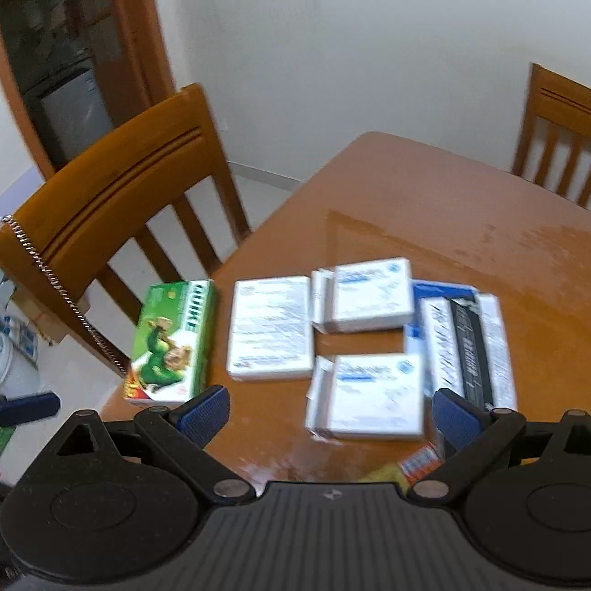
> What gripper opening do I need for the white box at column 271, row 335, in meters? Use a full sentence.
The estimated width of the white box at column 271, row 335 is 0.072 meters.
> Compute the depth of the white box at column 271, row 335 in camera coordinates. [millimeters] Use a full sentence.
The camera is separated from the white box at column 271, row 335 by 287 millimeters.
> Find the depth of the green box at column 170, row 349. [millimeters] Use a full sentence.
The green box at column 170, row 349 has a depth from the camera of 277 millimeters.
